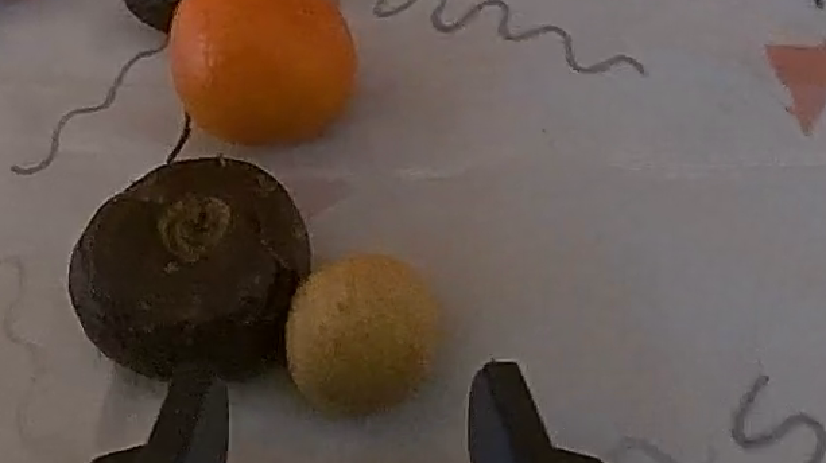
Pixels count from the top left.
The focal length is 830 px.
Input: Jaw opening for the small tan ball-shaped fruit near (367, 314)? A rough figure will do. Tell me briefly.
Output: I'd put it at 25 mm.
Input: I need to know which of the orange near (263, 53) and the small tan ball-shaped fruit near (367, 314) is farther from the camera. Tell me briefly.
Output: My answer is the orange.
